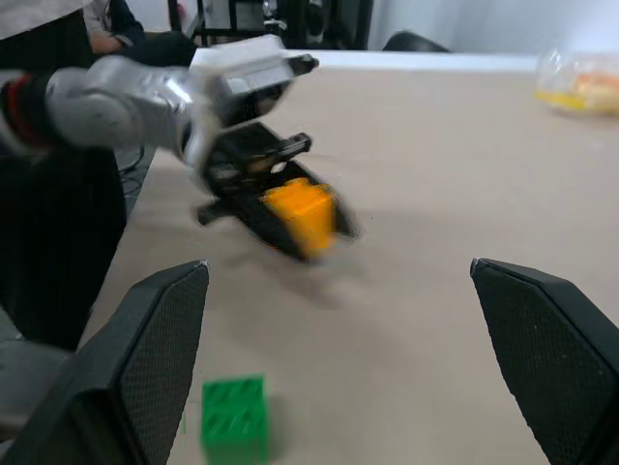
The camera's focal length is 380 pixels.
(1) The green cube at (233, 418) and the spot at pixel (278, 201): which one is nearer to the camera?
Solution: Between the green cube at (233, 418) and the spot at pixel (278, 201), the lens is nearest to the green cube at (233, 418).
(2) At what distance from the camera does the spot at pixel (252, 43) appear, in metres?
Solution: Along the camera's viewing axis, the spot at pixel (252, 43) is 0.258 metres out.
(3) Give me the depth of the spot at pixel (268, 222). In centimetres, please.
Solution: Relative to the camera, the spot at pixel (268, 222) sits at a depth of 25.9 centimetres.
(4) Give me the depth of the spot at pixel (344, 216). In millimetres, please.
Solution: Relative to the camera, the spot at pixel (344, 216) sits at a depth of 274 millimetres.
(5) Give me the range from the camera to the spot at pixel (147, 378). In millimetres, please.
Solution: The estimated depth of the spot at pixel (147, 378) from the camera is 65 millimetres.
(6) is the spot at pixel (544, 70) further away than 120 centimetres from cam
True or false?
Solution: False
